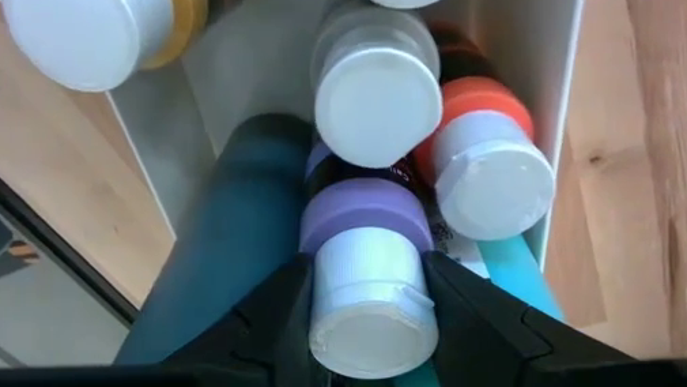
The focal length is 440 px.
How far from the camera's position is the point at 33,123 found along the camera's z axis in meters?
0.213

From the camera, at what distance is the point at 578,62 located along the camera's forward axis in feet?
0.618

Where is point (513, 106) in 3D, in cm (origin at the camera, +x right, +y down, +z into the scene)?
(4.6, -2.3, 12.0)

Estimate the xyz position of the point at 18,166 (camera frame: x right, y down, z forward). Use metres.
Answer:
(-0.171, -0.014, 0.228)

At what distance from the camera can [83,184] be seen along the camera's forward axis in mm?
232

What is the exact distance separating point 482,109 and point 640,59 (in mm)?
115

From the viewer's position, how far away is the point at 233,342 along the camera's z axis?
63 mm

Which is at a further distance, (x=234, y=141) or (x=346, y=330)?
(x=234, y=141)

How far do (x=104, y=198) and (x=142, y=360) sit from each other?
0.170m

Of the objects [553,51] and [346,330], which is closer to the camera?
[346,330]

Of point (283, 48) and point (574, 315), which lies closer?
point (283, 48)

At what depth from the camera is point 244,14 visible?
0.180m

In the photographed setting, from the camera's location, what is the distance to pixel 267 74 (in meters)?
0.194

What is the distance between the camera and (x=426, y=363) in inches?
3.91

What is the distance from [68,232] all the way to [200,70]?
0.136 m

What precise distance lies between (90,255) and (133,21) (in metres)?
0.218

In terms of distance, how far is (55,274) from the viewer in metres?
0.269
